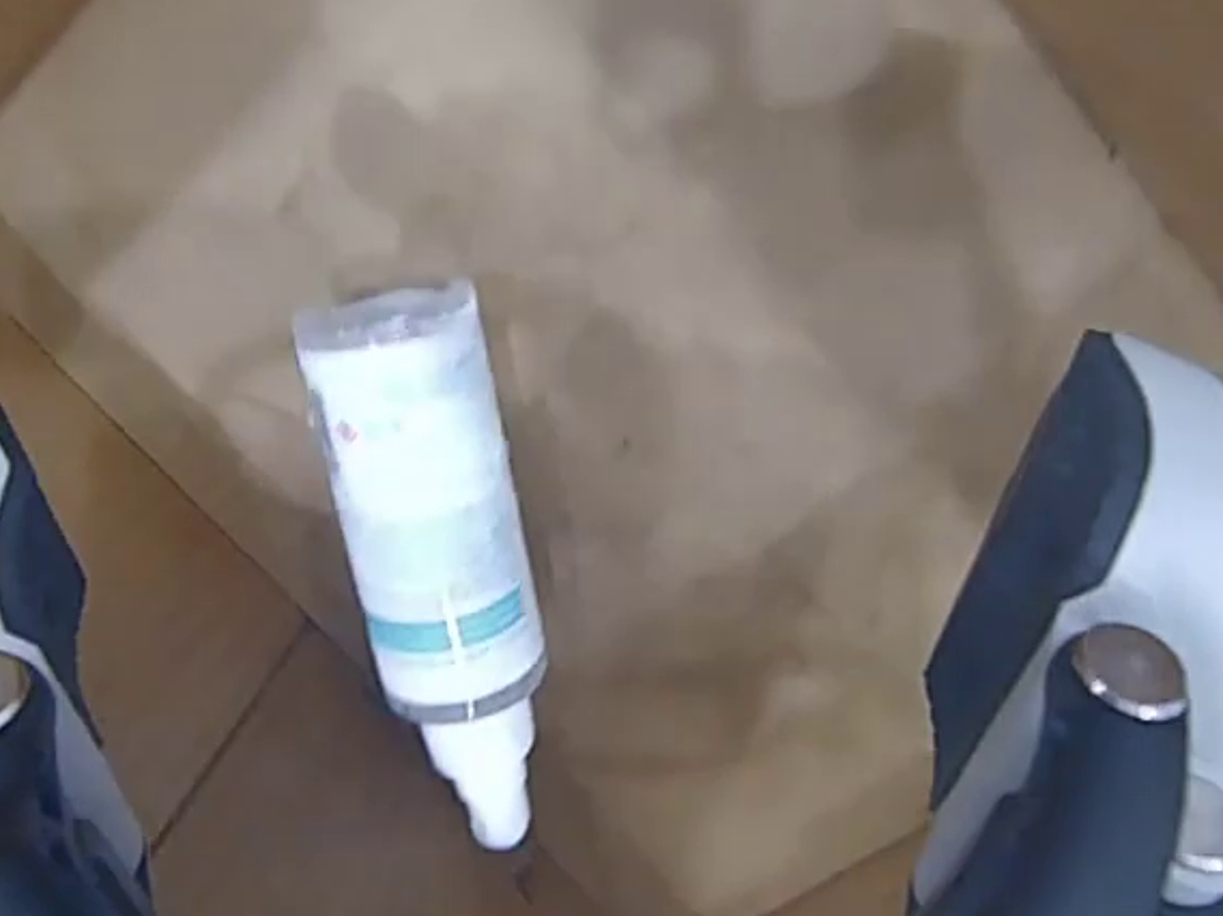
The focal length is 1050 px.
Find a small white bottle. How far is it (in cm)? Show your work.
Pixel: (415, 502)
Edge pixels: (356, 593), (527, 553)
Span in the image = sqrt((527 - 356)**2 + (593 - 553)**2) = 176 px
Actual span ~ 3.7 cm
Distance from the camera = focal length * actual span / span in the image = 1050 * 3.7 / 176 = 22.1 cm
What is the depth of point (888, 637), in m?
0.257
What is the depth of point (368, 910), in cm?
23.0
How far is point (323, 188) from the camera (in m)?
0.242
